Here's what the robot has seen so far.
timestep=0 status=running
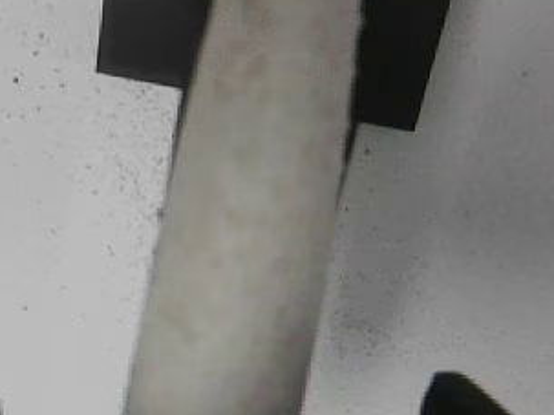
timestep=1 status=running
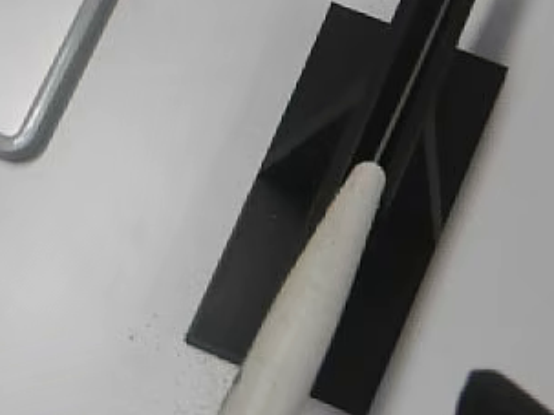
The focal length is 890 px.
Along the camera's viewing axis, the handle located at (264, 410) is 207 millimetres out.
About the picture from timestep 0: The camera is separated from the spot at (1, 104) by 221 millimetres.
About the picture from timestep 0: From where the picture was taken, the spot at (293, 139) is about 79 millimetres away.
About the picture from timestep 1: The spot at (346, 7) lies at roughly 383 millimetres from the camera.
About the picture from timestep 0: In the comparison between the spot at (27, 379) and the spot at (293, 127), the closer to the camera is the spot at (293, 127).
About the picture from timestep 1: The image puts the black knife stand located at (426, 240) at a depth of 357 millimetres.
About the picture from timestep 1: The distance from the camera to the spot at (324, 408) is 350 millimetres.
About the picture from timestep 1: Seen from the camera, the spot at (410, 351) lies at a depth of 356 millimetres.
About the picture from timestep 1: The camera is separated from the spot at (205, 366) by 353 millimetres.
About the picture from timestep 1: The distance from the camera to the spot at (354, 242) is 224 millimetres.
